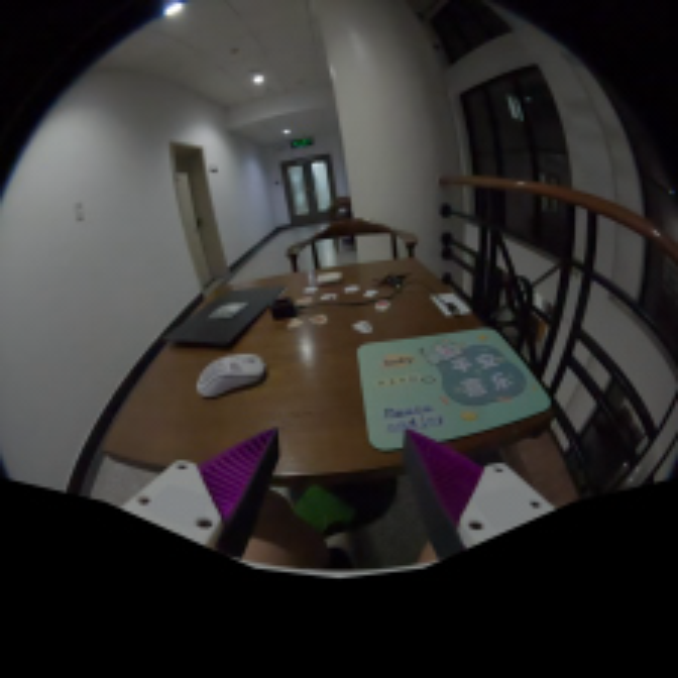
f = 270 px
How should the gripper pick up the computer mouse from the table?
The gripper should close gently on the two long sides of the mouse and lift it straight up.

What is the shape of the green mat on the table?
The green mat is rectangular with rounded corners.

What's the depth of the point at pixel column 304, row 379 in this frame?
~39.9cm

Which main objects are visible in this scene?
A wooden table, a computer mouse, a green mat, a dark flat object, a cable, several small flat pieces, a chair and a railing are visible.

